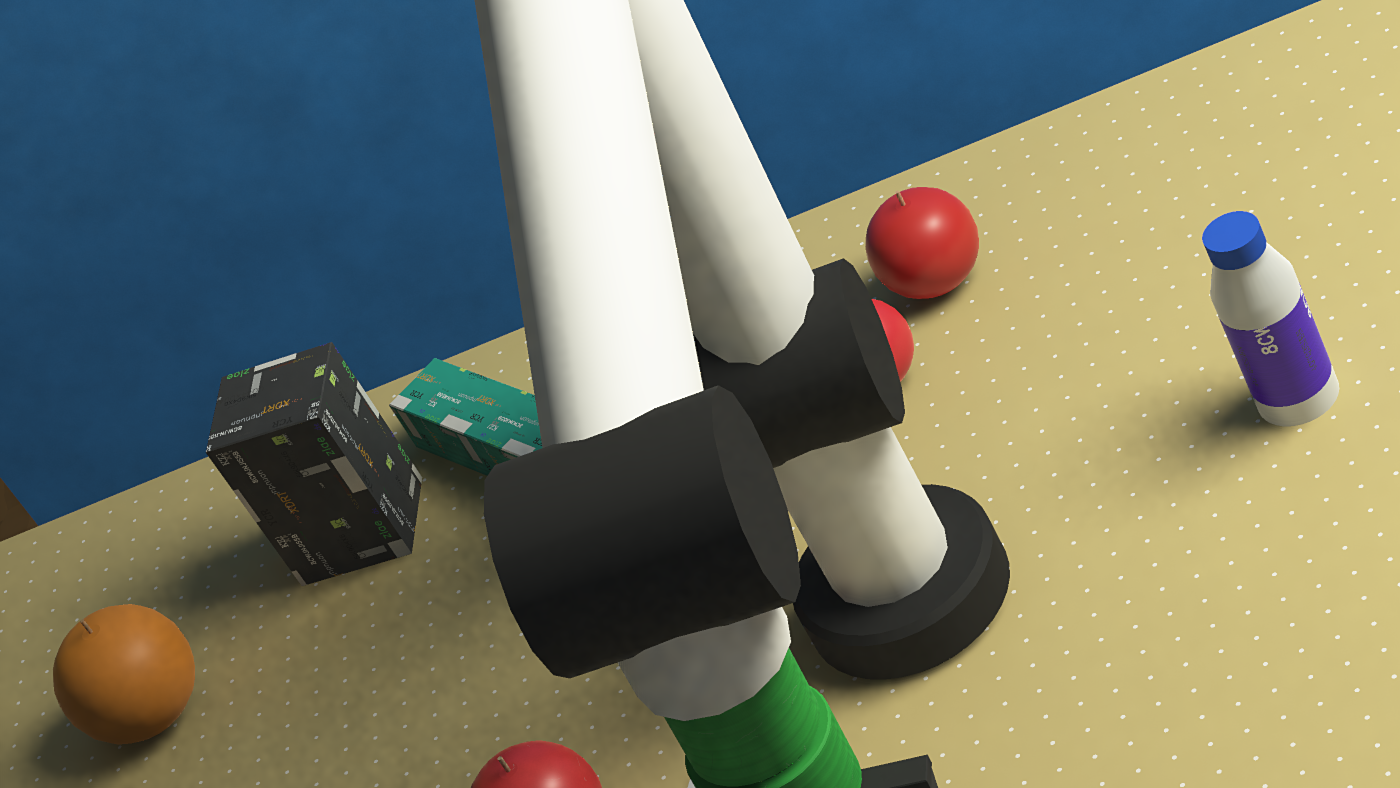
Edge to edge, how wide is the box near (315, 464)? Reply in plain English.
The box near (315, 464) is roughly 0.3 feet across.
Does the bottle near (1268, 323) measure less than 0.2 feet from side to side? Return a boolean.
true
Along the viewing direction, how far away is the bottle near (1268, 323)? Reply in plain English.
The bottle near (1268, 323) sits 5.3 feet from the camera.
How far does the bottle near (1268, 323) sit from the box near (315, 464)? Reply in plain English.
The distance separating the box near (315, 464) and the bottle near (1268, 323) is roughly 1.9 feet.
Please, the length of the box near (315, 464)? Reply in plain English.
Physically, the box near (315, 464) is about 0.5 feet in length.
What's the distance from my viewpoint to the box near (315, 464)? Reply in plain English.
The range from the camera to the box near (315, 464) is 6.1 feet.
